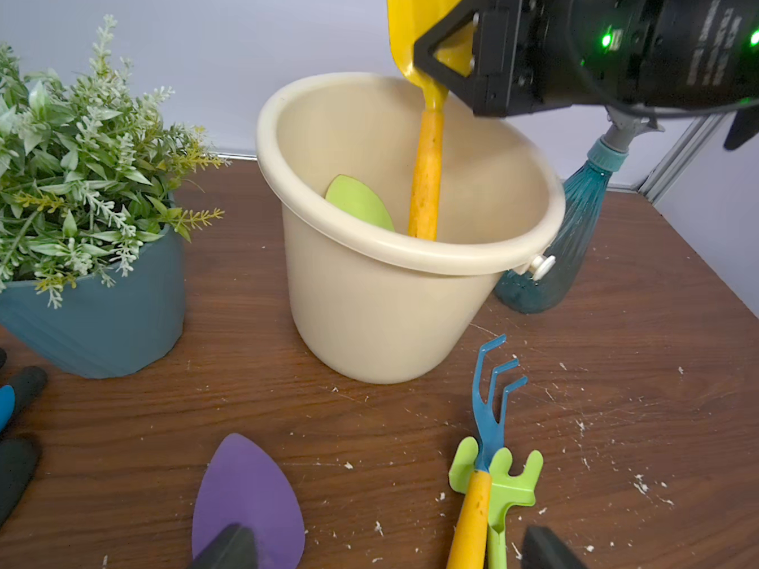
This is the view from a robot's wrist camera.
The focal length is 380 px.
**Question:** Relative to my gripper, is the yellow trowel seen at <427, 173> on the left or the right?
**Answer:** right

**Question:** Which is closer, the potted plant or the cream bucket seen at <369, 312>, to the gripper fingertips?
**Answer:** the cream bucket

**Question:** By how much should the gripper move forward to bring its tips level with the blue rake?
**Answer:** 19.8 cm

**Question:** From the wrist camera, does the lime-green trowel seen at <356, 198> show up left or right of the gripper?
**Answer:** left

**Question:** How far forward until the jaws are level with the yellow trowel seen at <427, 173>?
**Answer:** 25.3 cm

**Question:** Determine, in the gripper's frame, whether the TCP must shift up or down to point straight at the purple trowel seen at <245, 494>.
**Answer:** down

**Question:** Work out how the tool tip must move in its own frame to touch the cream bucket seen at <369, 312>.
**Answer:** left: 0.9 cm, down: 3.2 cm and forward: 17.4 cm

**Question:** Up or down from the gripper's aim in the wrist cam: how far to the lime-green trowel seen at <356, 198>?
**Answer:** up: 1.7 cm

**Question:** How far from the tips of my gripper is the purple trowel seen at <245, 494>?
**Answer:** 21.4 cm

